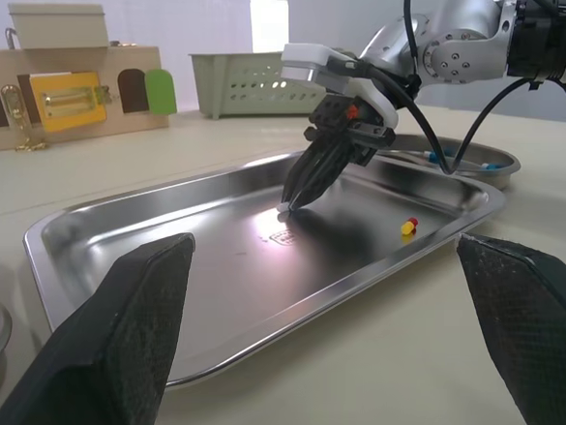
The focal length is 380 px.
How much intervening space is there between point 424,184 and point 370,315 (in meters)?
0.173

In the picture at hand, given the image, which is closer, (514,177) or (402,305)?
(402,305)

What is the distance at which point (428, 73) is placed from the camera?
0.324m

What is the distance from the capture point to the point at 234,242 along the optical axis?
0.885 feet

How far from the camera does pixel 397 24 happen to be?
32.5cm

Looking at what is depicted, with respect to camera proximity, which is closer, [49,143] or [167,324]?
[167,324]

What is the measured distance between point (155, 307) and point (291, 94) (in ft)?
2.187

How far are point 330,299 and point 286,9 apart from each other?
105.8cm

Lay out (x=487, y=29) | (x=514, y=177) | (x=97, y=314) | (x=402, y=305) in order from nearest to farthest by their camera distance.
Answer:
(x=97, y=314), (x=402, y=305), (x=487, y=29), (x=514, y=177)

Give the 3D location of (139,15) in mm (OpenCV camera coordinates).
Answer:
(-323, -446, 855)

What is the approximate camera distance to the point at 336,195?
348 mm

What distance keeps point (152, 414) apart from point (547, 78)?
1.183ft

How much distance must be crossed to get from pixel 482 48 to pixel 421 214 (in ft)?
0.453

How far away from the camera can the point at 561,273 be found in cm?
6.9

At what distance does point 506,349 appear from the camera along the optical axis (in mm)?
79

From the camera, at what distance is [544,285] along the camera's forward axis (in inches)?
2.66

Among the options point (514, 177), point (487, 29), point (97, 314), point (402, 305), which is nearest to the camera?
point (97, 314)

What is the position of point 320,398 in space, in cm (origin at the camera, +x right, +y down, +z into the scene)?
(1.5, 7.4, 15.0)

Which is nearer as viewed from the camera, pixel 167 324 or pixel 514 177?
pixel 167 324

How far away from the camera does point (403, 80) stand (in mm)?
324

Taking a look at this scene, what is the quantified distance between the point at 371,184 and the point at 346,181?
2.5cm

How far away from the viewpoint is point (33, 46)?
1.652 ft

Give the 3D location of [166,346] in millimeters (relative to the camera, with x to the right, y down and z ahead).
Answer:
(-24, 28, 80)
